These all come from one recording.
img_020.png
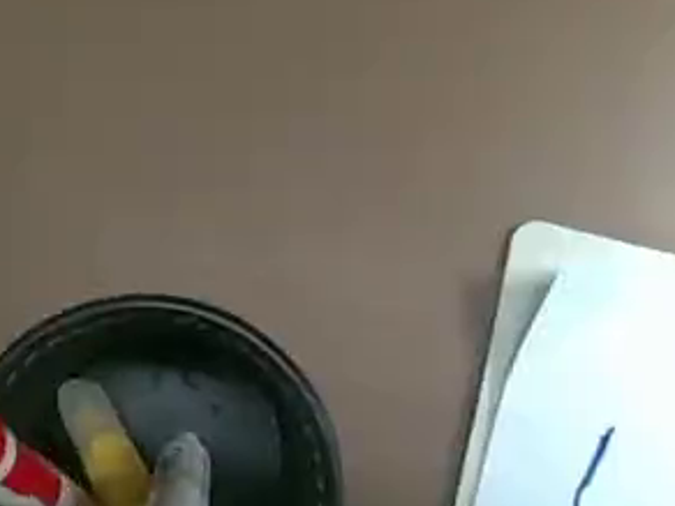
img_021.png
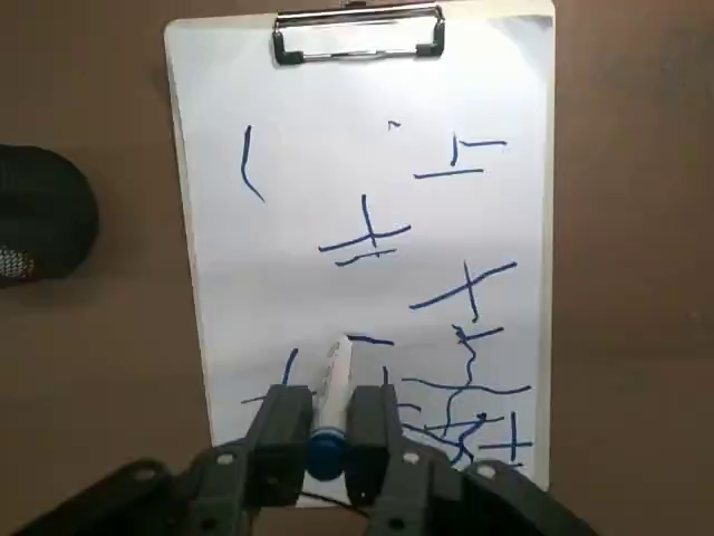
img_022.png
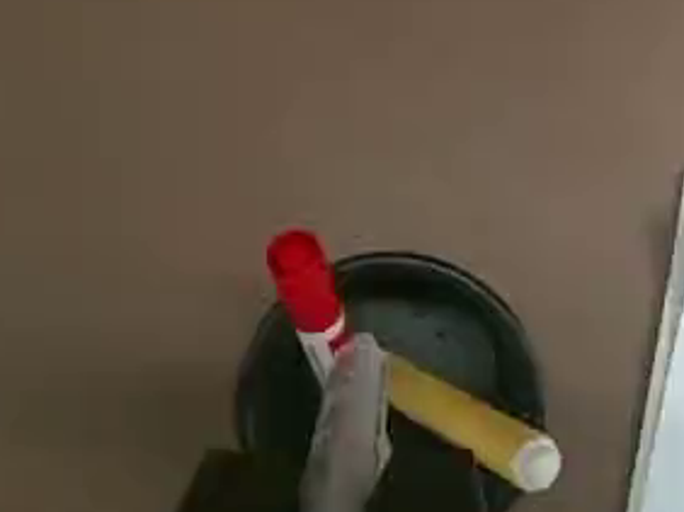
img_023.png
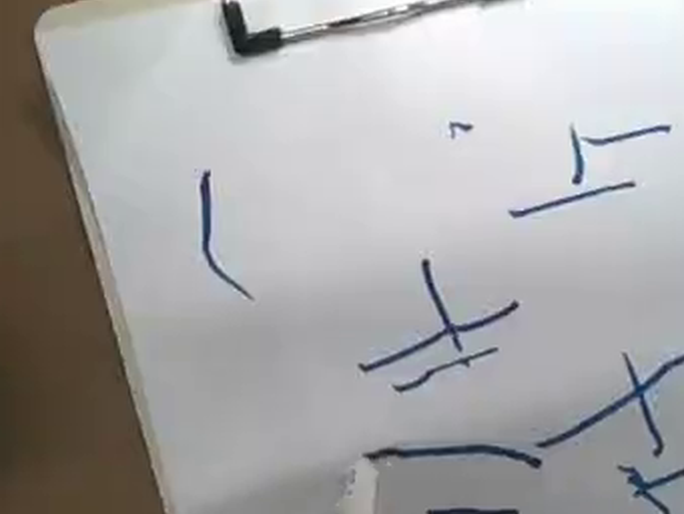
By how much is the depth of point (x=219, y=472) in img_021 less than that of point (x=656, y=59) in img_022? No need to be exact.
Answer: 27 centimeters.
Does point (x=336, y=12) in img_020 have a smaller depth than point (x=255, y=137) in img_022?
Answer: Yes.
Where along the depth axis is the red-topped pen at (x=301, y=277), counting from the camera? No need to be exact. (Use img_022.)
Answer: ~25 centimeters.
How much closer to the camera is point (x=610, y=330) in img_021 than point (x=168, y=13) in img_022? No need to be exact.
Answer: 11 centimeters.
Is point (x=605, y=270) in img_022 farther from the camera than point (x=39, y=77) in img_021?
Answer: Yes.
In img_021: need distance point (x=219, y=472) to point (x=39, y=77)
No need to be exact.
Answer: ~27 centimeters.
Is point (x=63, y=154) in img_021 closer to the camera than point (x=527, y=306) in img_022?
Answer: Yes.
